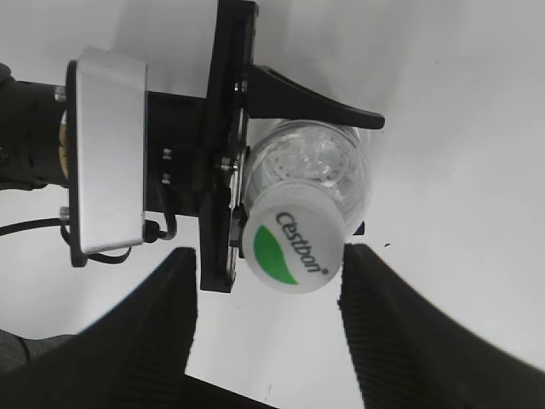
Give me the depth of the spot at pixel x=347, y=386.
33.3 cm

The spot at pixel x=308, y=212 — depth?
12.0 cm

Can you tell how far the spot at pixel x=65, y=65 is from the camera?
32.2 cm

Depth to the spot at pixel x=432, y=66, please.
26.3 cm

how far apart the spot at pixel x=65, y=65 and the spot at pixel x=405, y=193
27.0 cm

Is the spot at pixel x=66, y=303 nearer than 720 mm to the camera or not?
yes

